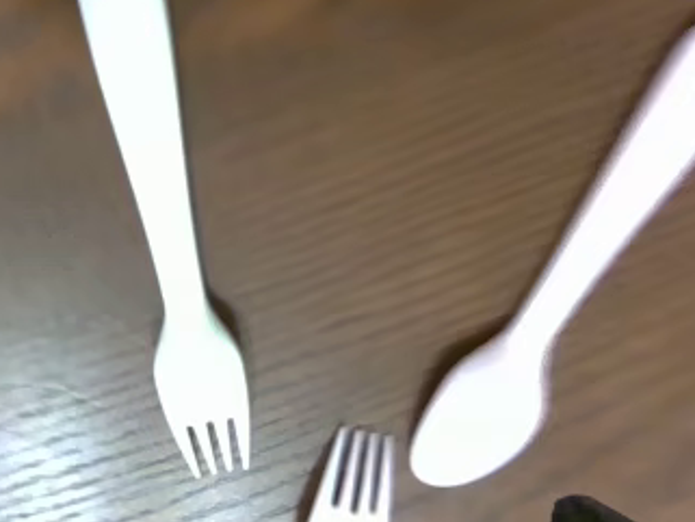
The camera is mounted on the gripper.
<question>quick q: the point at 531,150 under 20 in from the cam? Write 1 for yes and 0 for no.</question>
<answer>1</answer>
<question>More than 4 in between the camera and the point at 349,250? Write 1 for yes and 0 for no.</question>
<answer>1</answer>
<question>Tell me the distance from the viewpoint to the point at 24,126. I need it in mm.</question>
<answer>Around 183 mm.</answer>
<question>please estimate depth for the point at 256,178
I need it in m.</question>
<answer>Roughly 0.201 m from the viewpoint.</answer>
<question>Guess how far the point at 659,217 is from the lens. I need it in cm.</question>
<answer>Depth: 23.2 cm.</answer>
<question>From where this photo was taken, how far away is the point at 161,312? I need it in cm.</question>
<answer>Around 20.4 cm.</answer>
